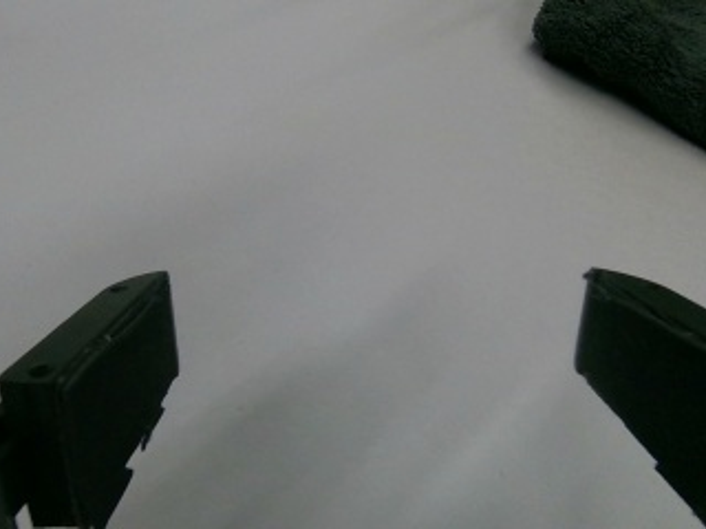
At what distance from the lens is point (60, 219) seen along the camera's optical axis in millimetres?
161

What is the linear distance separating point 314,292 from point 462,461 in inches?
2.60

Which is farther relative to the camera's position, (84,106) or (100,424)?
(84,106)

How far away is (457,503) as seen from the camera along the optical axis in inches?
4.92

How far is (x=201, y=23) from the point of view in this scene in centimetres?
23.4

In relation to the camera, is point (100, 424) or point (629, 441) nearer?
point (100, 424)

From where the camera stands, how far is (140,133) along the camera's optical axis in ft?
0.616

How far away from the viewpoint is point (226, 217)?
0.169 metres

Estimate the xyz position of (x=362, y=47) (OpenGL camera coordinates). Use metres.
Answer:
(0.005, 0.107, -0.236)

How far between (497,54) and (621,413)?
0.208m

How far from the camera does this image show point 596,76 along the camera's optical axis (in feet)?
0.800

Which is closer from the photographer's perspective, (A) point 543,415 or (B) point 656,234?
(A) point 543,415

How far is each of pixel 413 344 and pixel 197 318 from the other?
67 mm

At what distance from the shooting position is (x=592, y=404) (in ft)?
0.478

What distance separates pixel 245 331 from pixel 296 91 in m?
0.119

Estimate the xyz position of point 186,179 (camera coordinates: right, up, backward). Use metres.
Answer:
(-0.063, 0.032, -0.177)

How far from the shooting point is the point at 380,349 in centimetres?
14.7

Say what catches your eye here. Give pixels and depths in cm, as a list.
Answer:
- towel (678, 76): 22.5 cm
